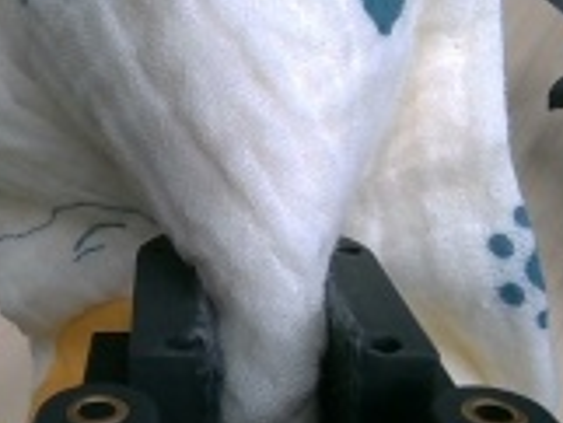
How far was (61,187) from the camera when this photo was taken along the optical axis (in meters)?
0.10

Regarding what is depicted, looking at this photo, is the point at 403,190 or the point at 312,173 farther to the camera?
the point at 403,190

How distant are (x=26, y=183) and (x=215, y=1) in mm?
37

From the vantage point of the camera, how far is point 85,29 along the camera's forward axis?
81 mm

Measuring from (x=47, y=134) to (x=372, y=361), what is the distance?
0.05 metres

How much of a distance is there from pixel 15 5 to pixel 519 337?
0.09 m

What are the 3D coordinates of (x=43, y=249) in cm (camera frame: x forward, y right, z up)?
(10.5, -3.4, -0.5)

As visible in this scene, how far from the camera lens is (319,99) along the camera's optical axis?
8.5 cm

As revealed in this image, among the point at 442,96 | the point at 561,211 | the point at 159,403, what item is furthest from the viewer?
the point at 561,211

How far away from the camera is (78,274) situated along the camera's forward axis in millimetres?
105

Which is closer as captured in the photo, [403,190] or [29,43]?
[29,43]

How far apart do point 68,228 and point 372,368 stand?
0.05 metres

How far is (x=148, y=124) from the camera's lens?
8.3cm

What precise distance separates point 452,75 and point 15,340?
0.736ft

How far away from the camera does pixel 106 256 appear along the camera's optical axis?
0.10 m

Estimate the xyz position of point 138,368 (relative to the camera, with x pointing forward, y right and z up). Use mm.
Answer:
(74, -14, -16)

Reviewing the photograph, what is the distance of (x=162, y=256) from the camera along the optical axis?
0.09 m

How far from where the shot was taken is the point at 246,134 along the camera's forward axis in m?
0.08

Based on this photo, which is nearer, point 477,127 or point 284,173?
point 284,173

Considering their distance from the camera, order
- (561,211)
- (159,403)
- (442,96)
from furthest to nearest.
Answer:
(561,211) → (442,96) → (159,403)

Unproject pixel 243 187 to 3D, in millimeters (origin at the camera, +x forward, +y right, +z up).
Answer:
(84, -4, 3)

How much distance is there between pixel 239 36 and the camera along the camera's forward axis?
0.08m
